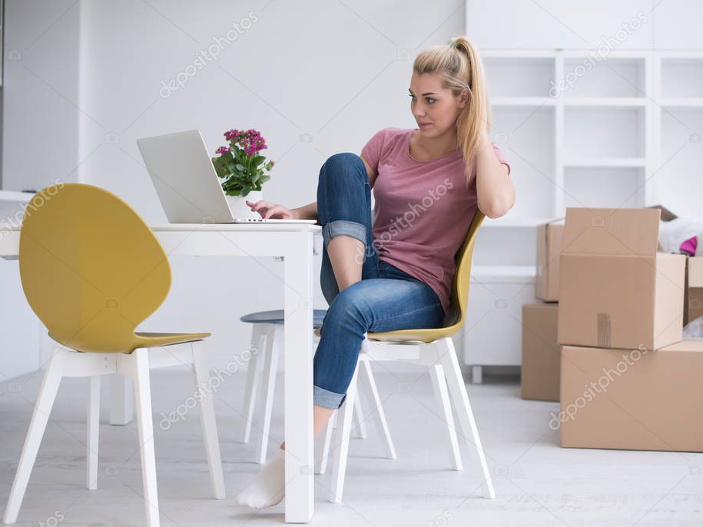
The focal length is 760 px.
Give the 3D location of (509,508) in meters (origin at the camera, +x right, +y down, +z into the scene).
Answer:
(0.37, 0.58, 1.80)

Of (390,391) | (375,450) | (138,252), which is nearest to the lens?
(138,252)

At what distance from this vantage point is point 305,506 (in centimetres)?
169

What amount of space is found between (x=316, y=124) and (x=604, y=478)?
8.00 feet

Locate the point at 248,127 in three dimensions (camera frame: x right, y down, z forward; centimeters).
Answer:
(-54, -71, 397)

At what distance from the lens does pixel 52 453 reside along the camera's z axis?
2314 millimetres

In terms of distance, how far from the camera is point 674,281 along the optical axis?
243cm

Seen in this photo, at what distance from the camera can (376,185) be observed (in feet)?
6.65

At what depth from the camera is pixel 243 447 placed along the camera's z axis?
2.43 metres

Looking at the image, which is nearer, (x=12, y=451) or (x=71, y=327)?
(x=71, y=327)

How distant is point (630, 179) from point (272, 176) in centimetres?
181

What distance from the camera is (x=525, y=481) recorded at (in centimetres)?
202

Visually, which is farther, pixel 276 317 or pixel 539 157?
pixel 539 157

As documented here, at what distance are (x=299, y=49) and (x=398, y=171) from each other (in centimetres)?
215

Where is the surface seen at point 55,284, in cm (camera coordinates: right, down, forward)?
(-63, 4, 163)

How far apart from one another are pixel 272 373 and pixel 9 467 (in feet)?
2.51

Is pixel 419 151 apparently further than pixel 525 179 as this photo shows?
No

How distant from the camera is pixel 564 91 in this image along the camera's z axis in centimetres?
373

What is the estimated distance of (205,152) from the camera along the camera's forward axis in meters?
1.65

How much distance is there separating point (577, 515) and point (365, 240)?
81 centimetres

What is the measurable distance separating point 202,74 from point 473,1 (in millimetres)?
1422

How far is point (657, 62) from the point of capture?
11.7ft

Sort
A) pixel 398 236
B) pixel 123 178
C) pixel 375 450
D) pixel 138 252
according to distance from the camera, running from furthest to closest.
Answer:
pixel 123 178 → pixel 375 450 → pixel 398 236 → pixel 138 252
